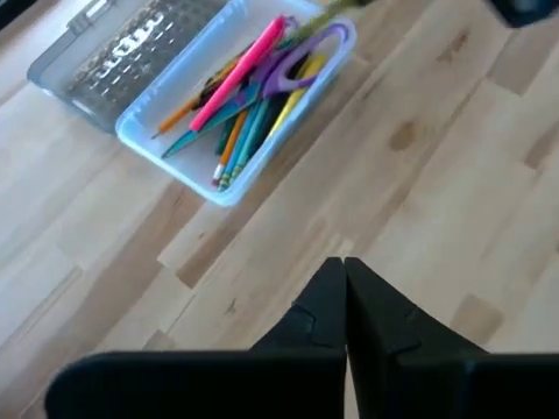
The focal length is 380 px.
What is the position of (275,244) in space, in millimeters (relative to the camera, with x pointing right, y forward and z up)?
(-3, 328, -31)

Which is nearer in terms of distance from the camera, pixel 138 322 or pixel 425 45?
pixel 138 322

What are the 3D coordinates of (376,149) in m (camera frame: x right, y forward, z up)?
(0.091, 0.345, 0.056)

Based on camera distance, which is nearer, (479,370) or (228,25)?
(479,370)

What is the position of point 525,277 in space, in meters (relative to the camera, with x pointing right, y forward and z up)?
(0.197, 0.283, -0.054)

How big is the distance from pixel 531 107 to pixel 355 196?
0.190 metres

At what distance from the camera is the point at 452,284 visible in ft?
0.953

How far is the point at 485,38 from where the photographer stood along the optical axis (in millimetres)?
372

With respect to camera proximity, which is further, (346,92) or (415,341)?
(346,92)

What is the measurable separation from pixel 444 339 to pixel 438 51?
38.9 cm

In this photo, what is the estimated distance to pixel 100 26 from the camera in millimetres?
434

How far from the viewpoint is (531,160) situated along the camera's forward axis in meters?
0.317

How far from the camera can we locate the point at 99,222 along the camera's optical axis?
1.192 ft

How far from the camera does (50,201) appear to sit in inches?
14.99

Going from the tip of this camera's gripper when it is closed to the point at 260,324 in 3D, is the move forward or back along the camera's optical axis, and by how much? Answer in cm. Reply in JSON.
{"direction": "forward", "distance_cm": 19.7}

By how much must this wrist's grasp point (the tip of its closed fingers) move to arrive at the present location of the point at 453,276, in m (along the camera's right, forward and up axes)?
(0.121, 0.185, -0.034)

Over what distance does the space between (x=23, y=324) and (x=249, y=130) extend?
0.258m

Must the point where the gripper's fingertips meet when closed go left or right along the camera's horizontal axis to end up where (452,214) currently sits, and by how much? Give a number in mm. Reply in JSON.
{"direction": "right", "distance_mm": 129}

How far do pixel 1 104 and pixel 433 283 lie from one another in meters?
0.484

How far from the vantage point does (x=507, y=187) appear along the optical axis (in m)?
0.312

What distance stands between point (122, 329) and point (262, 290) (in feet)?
0.395

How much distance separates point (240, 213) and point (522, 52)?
323 millimetres

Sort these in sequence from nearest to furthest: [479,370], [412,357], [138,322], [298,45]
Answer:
1. [479,370]
2. [412,357]
3. [138,322]
4. [298,45]

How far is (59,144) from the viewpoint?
40.5 centimetres

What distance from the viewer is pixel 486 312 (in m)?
0.279

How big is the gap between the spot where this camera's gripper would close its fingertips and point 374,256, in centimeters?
21.1

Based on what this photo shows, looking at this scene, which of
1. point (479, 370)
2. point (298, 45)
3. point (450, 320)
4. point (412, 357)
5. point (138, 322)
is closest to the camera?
point (479, 370)
